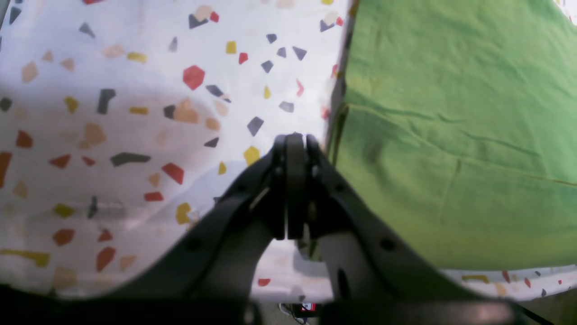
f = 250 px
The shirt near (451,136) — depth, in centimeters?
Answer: 20 centimetres
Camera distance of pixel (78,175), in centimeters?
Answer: 14 centimetres
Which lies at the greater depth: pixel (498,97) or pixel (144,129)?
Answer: pixel (498,97)
